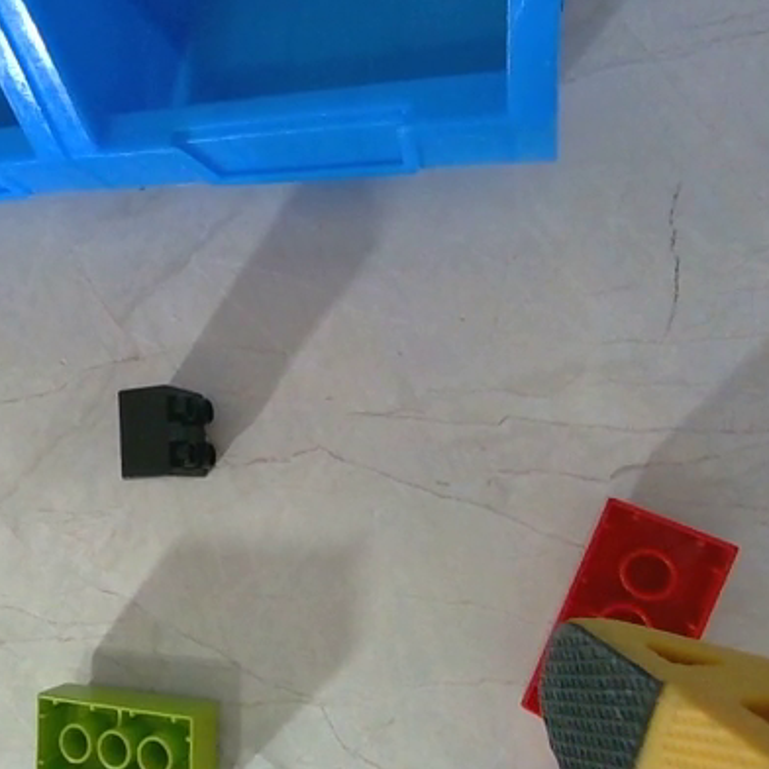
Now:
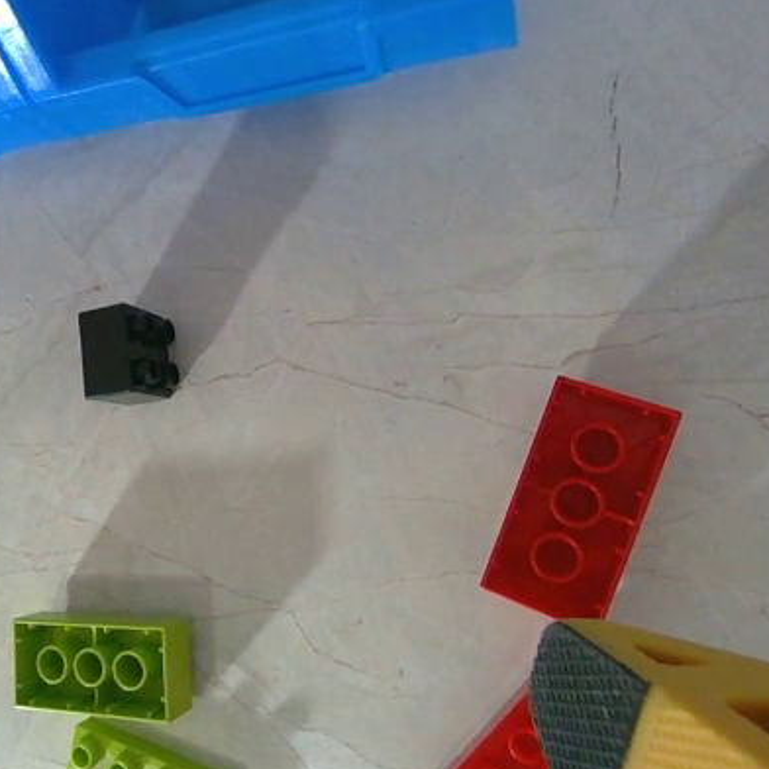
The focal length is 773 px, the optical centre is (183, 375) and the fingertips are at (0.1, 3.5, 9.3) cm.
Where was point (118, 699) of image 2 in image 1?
out of view
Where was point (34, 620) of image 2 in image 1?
[58, 696]
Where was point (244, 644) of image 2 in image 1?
[271, 734]
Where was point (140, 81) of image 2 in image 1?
[178, 152]
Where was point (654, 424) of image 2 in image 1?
[708, 556]
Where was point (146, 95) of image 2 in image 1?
[183, 164]
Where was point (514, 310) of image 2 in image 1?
[563, 418]
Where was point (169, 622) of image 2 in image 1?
[197, 711]
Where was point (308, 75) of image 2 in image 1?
[348, 161]
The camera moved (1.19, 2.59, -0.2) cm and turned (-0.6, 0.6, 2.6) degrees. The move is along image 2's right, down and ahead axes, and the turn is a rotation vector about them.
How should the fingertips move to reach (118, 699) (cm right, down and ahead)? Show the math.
Same point in image 1: out of view, so can't triangulate
Estimated depth ≈ 26.9 cm
Right of the camera = (x − centre x) × depth / focal length = (118 − 183) × 26.9 / 773 = -2.3 cm
Down from the camera = (y − centre y) × depth / focal length = (699 − 375) × 26.9 / 773 = 11.3 cm
Offset = (right, down, depth) − fingertips = (-2.3, 11.3, 26.9) − (0.1, 3.5, 9.3) = (-2.4, 7.8, 17.6) cm
Between the fingers? no
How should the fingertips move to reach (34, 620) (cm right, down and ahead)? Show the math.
Same point in image 1: (58, 696)
Lens distortion: small
Without the rotation = (58, 696) rotated by (0.6, -0.6, -2.6) degrees = (65, 693)
Disparity in y = 693 − 620 = 73 px
Pixels from centre = 693 − 375 = 318 px
Depth = (focal length × move down − pixels from centre × move ahead) / disparity = (773 × 2.59 − 318 × (-0.2)) / 73 = (2002.07 − (-63.6)) / 73 = 2065.67 / 73 = 28.3 cm
Right of the camera = (x − centre x) × depth / focal length = (34 − 183) × 28.3 / 773 = -5.5 cm
Down from the camera = (y − centre y) × depth / focal length = (620 − 375) × 28.3 / 773 = 9.0 cm
Offset = (right, down, depth) − fingertips = (-5.5, 9.0, 28.3) − (0.1, 3.5, 9.3) = (-5.6, 5.5, 19.0) cm
Between the fingers? no
